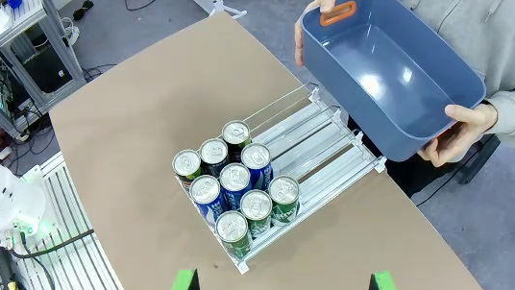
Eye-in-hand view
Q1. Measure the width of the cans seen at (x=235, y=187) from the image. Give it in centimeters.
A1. The cans seen at (x=235, y=187): about 4.9 cm.

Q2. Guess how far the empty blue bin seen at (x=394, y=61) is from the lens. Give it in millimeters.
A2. Depth: 580 mm.

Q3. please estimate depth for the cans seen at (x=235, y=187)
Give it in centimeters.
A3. I'd say 56.5 cm.

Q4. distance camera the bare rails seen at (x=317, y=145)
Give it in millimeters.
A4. The camera is 752 mm from the bare rails seen at (x=317, y=145).

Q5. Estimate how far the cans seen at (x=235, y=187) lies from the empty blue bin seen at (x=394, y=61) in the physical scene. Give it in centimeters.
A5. It's about 36.3 cm.

